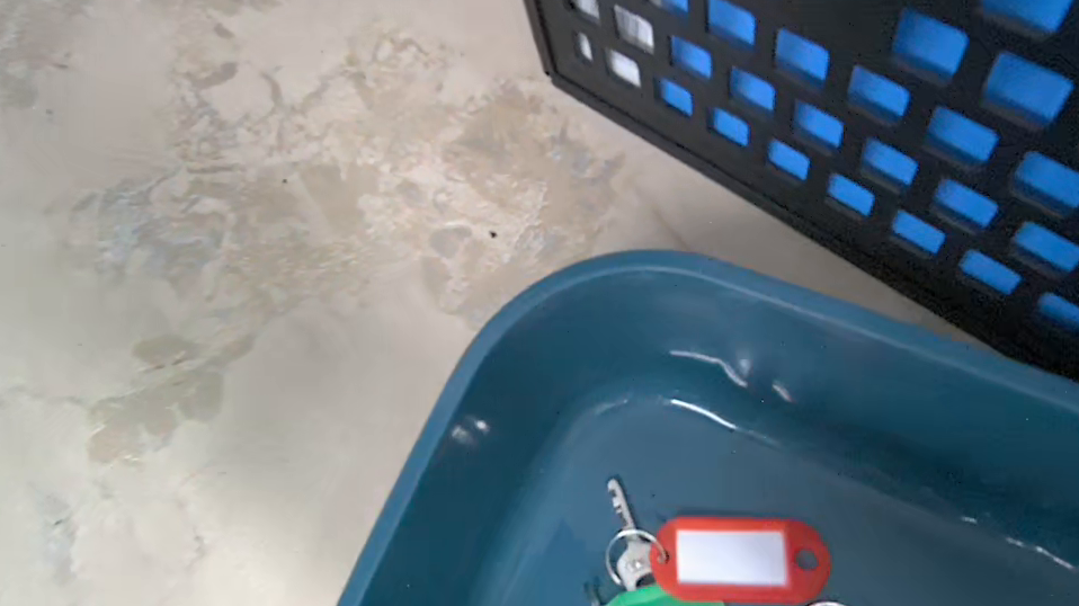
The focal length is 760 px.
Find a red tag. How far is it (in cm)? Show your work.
Pixel: (713, 558)
Opposite edges: (651, 557), (829, 563)
Size in the image = √((829 − 651)² + (563 − 557)²) = 178 px
Actual size ≈ 5.0 cm
Depth = focal length × actual size ÷ size in the image = 760 × 5.0 ÷ 178 = 21.3 cm
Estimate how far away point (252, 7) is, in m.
0.349
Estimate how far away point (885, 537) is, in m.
0.216
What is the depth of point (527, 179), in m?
0.285
